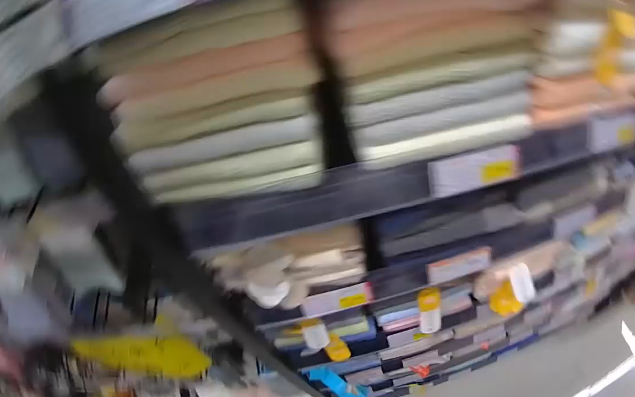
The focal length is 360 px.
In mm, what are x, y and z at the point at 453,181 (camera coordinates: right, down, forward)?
(134, -16, 335)

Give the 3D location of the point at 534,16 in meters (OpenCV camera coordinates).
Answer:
(0.188, -0.162, 0.243)

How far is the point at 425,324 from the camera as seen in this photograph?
2.068 ft

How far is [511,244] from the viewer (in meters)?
0.476

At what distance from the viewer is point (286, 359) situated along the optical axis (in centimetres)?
63.4

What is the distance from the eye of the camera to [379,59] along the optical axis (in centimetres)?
27.1

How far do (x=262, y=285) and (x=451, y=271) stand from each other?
0.874 ft

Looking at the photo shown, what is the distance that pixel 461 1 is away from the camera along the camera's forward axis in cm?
23.8

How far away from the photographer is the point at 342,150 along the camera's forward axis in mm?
326

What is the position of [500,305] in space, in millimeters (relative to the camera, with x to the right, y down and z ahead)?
(343, 218, 606)

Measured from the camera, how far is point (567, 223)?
483 mm

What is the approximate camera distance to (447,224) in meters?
0.414

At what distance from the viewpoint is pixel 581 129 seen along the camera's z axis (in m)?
0.320
